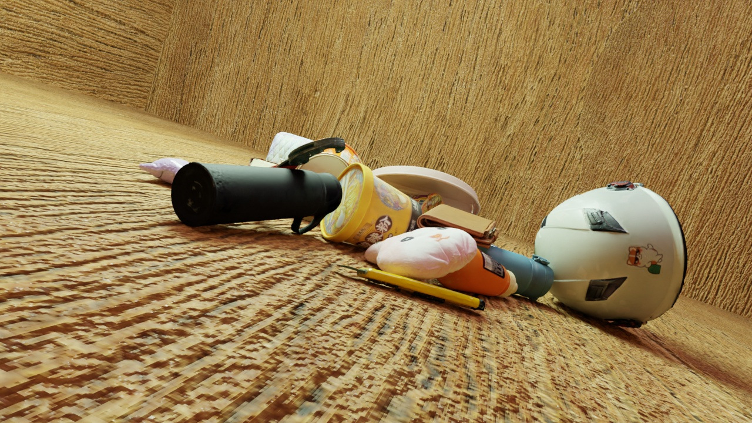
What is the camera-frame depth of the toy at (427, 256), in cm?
66.7
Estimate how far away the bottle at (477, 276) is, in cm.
73.8
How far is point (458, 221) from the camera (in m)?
0.775
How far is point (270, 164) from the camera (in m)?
0.879
